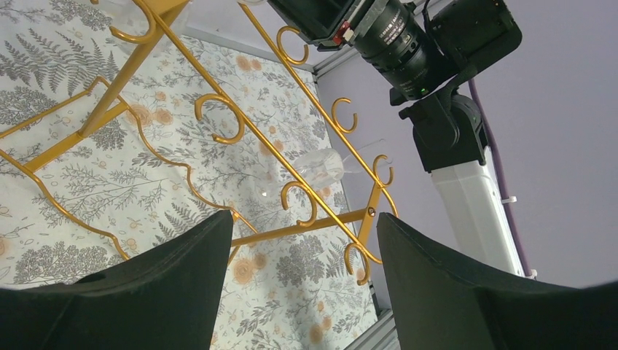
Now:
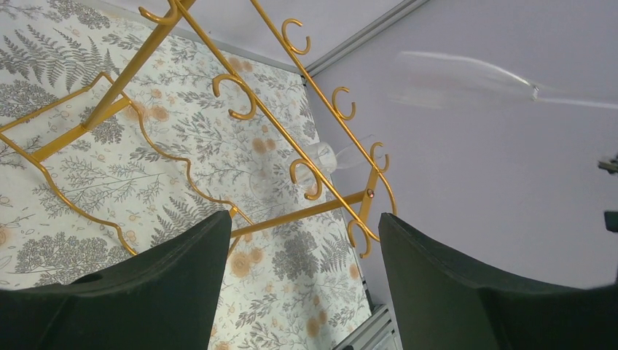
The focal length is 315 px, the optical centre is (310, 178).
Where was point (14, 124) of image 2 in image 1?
[12, 131]
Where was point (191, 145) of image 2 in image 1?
[195, 149]
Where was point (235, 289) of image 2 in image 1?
[236, 296]
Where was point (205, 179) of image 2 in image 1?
[209, 183]
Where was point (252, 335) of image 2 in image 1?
[253, 342]
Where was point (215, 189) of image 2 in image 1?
[219, 194]
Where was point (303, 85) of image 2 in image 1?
[314, 83]
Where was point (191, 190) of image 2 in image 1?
[194, 196]
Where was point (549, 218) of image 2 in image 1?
[569, 231]
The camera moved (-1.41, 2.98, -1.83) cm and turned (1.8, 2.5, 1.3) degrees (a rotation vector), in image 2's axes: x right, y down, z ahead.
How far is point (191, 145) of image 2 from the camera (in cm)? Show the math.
Same point in image 1: (195, 149)
Lens distortion: small
Without the rotation = (195, 149) rotated by (-1.8, -2.5, -1.3) degrees = (179, 161)
Shift in y = 161 - 145 = 16 px
Pixels from centre = 161 - 178 = -17 px
Depth = (focal length * move down - pixels from centre * move ahead) / shift = (315 * 2.98 - (-17) * (-1.83)) / 16 = (938.7 - 31.11) / 16 = 907.59 / 16 = 56.7 cm
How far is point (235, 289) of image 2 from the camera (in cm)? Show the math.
Same point in image 1: (236, 296)
Lens distortion: small
Without the rotation = (236, 296) rotated by (-1.8, -2.5, -1.3) degrees = (223, 311)
Shift in y = 311 - 289 = 22 px
Pixels from centre = 311 - 178 = 133 px
Depth = (focal length * move down - pixels from centre * move ahead) / shift = (315 * 2.98 - 133 * (-1.83)) / 22 = (938.7 - (-243.39)) / 22 = 1182.09 / 22 = 53.7 cm
